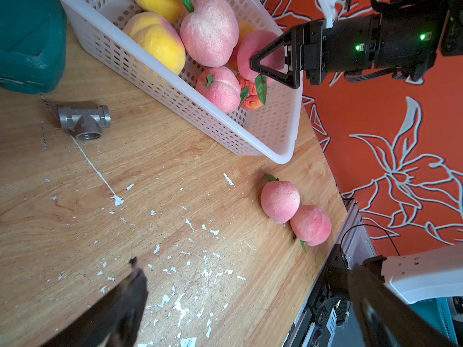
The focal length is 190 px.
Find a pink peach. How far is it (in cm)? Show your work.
Pixel: (311, 223)
Endpoints: (299, 239), (323, 210)
Size in pixels = √((323 - 299)² + (239 - 210)²) = 38 px
Real size ≈ 7.3 cm
Depth = focal length × real size / size in pixels = 190 × 7.3 / 38 = 36.5 cm
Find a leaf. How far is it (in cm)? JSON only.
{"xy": [260, 81], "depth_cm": 32.1}
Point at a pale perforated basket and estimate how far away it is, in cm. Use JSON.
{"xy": [260, 132], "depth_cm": 37.7}
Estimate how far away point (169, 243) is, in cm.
26.7
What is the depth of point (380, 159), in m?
0.597
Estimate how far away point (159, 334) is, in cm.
23.7
